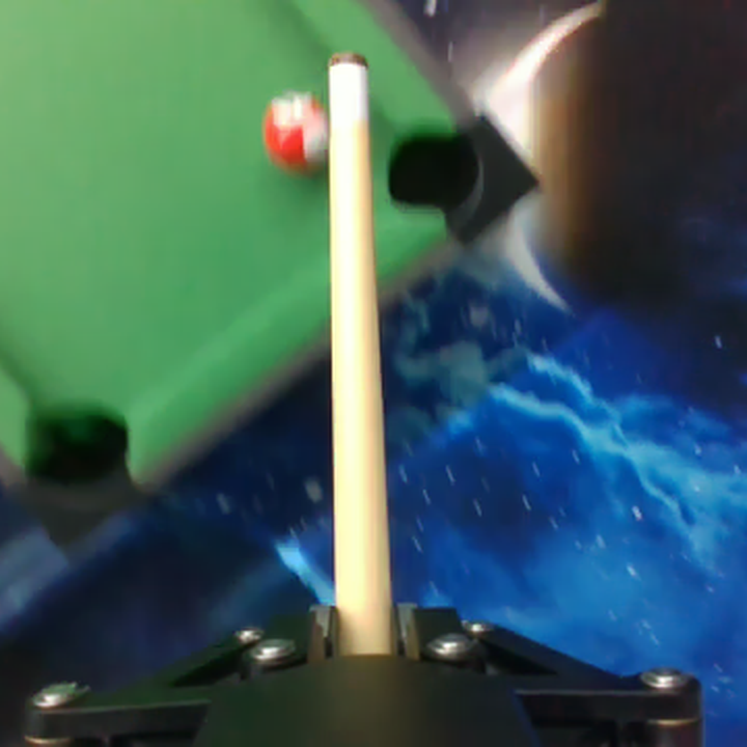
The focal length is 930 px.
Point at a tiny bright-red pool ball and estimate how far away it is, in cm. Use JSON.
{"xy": [297, 117], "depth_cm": 33.5}
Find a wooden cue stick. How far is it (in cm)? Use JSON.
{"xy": [362, 557], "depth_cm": 16.5}
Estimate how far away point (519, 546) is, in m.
0.443
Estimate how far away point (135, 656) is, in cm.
43.7
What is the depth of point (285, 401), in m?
0.427
